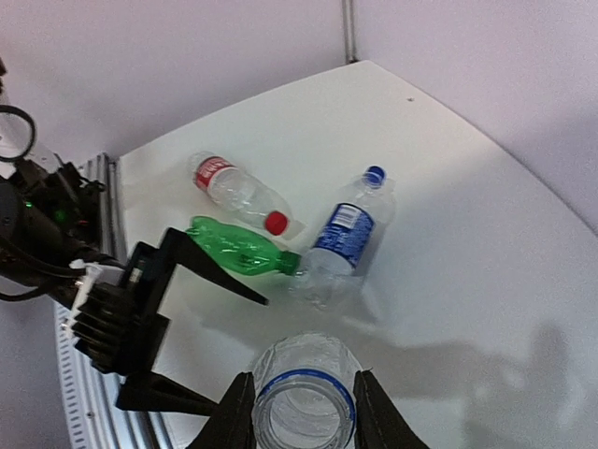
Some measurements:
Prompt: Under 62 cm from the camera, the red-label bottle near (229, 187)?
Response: yes

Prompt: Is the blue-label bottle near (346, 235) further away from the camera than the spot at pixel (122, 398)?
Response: yes

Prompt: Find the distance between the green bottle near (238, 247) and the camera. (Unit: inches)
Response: That's 16.1 in.

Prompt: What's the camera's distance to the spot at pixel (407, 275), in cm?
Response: Around 40.0 cm.

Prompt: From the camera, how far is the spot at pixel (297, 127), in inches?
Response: Around 24.6 in.

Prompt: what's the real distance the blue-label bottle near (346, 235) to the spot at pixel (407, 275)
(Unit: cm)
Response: Somewhere around 10.2 cm.

